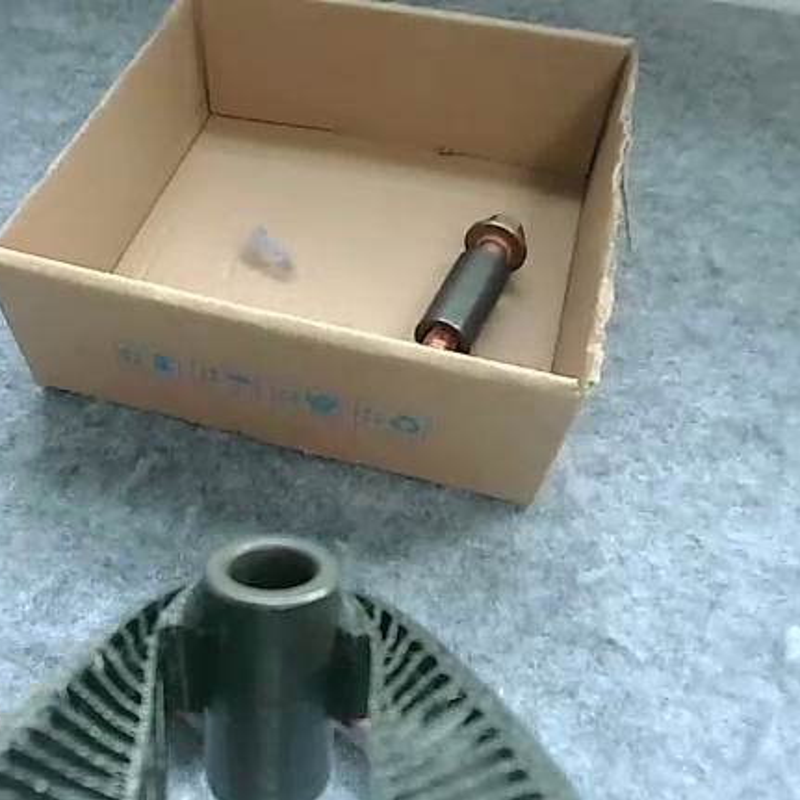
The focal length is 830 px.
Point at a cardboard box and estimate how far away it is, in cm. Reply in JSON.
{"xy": [361, 130], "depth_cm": 31.9}
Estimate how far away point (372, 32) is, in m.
0.29
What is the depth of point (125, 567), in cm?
22.3
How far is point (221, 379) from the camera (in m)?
0.22
